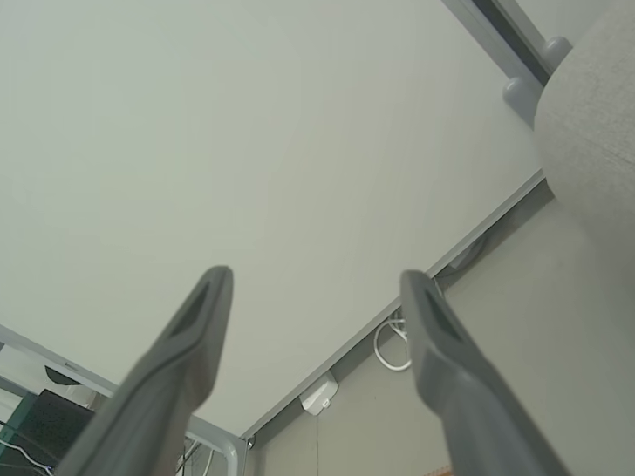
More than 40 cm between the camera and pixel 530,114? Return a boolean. True
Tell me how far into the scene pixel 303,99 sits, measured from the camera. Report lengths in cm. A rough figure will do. Approx. 68 cm
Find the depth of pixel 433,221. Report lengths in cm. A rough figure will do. Approx. 79 cm
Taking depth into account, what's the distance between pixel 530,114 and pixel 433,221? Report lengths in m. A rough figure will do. Approx. 0.24 m
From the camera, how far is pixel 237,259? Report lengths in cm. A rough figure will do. Approx. 80 cm
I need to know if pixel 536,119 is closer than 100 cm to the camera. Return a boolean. True
